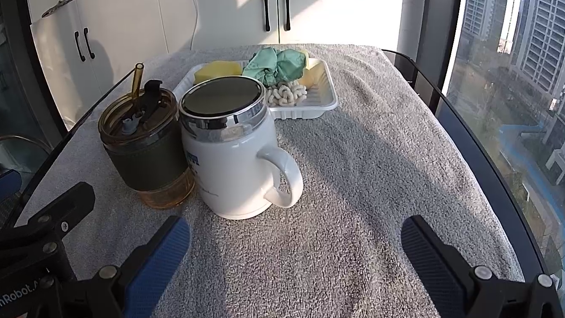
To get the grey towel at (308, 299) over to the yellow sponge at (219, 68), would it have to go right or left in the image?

left

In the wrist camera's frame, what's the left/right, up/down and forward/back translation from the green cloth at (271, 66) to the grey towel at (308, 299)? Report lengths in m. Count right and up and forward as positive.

0.047, -0.244, -0.189

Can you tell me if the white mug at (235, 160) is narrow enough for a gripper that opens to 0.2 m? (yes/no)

Yes.

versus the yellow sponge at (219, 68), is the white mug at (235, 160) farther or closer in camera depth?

closer

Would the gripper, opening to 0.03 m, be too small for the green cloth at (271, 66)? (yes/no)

Yes.

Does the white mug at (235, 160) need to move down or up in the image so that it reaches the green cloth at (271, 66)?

up

